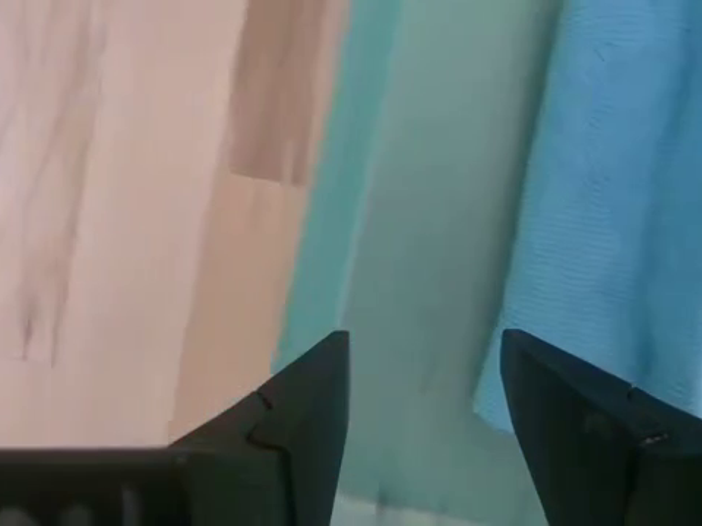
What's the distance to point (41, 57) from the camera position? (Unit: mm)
168
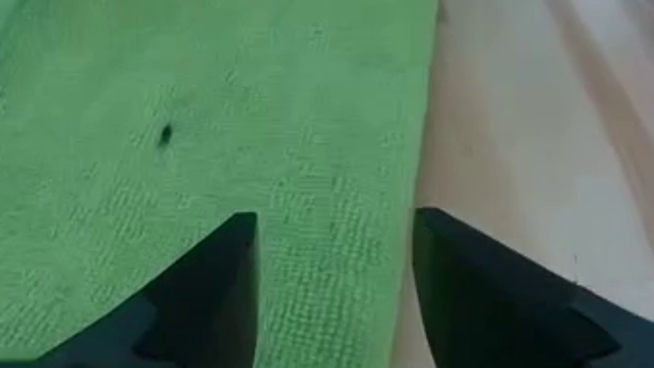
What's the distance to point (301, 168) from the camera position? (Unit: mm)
180
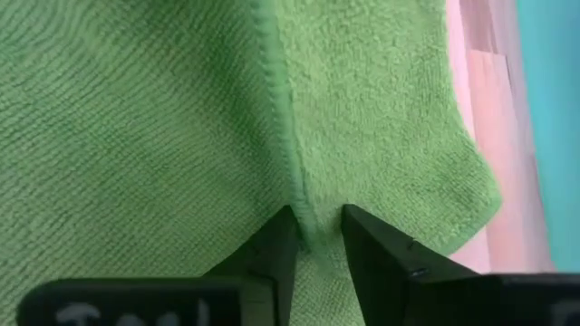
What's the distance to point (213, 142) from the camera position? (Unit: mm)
102
